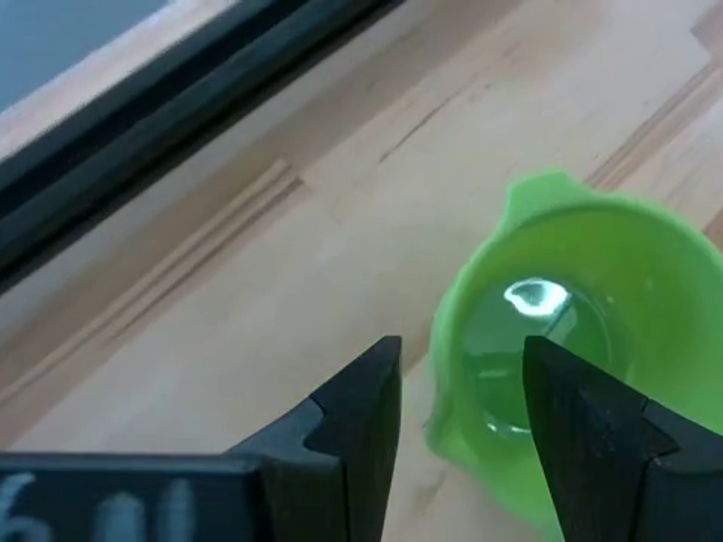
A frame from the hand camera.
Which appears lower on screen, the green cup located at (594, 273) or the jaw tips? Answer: the jaw tips
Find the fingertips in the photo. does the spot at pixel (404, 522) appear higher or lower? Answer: lower
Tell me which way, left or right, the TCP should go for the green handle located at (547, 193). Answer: right
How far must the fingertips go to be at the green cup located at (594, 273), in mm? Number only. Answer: 59
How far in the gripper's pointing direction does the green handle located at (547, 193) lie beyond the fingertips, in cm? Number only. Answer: 1.8
